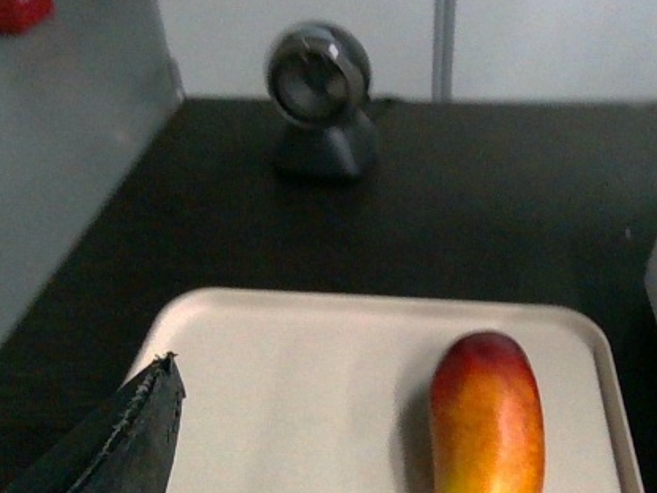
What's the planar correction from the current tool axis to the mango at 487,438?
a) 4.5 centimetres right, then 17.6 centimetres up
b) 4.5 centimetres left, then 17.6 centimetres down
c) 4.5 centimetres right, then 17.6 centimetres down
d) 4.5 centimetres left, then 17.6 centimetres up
c
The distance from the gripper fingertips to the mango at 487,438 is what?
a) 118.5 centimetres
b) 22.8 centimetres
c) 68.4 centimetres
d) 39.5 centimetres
b
